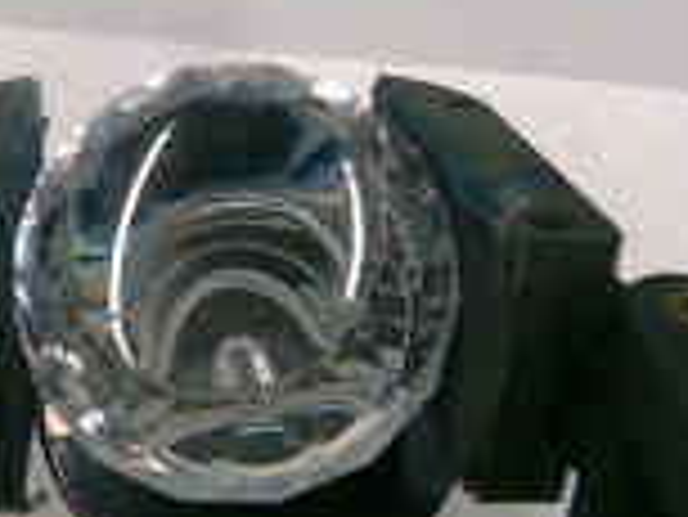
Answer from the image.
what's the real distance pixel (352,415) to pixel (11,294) 3.2 cm
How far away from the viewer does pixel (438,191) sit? 9.6 cm
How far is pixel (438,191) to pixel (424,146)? 0.7 cm
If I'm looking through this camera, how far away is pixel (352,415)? 8.8 cm
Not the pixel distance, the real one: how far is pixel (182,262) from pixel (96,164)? 1.3 cm
